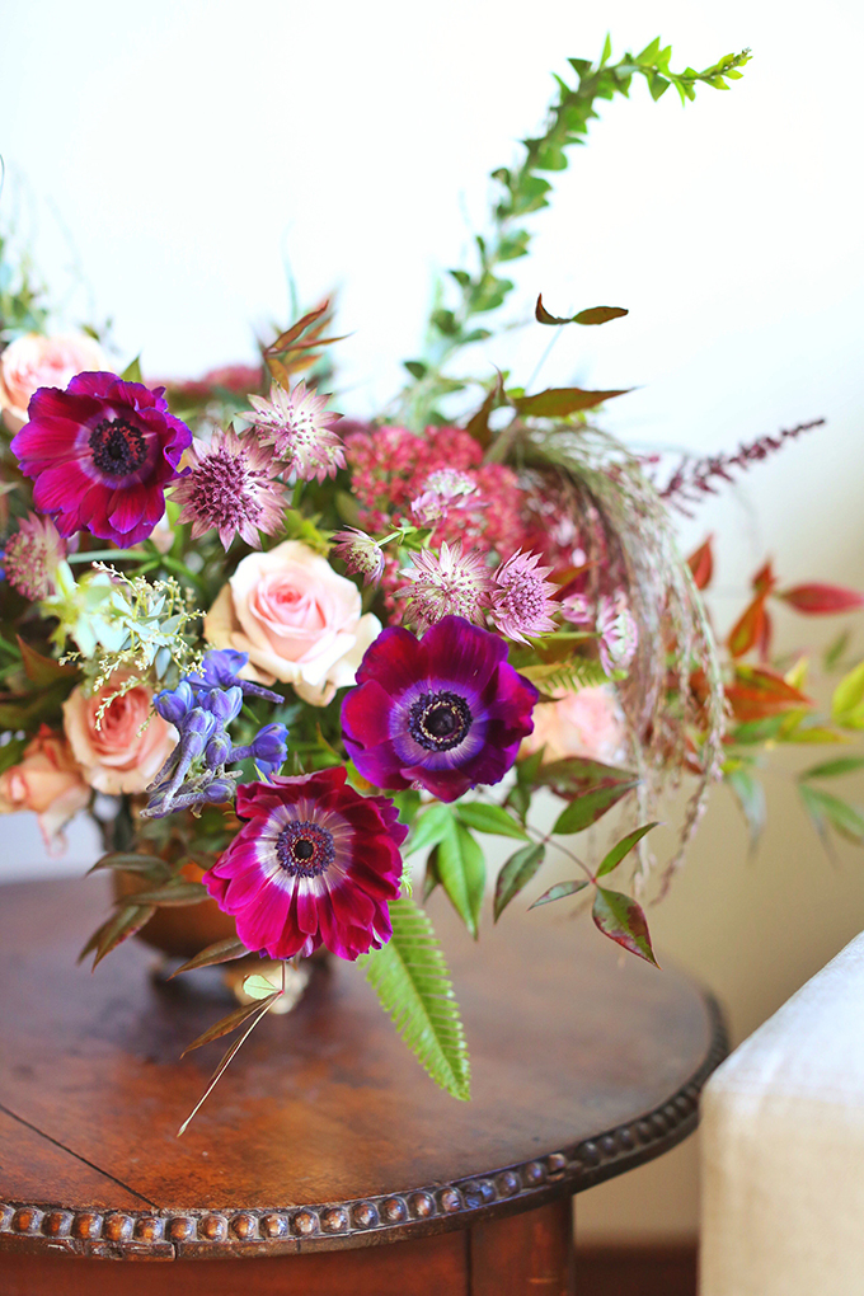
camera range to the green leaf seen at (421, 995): 48.7 cm
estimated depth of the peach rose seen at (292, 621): 48.7 cm
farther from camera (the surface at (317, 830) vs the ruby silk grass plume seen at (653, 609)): The ruby silk grass plume seen at (653, 609)
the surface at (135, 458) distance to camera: 45.8 cm
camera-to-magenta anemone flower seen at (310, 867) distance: 44.3 cm
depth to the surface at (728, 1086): 39.5 cm
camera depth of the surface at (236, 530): 45.3 cm
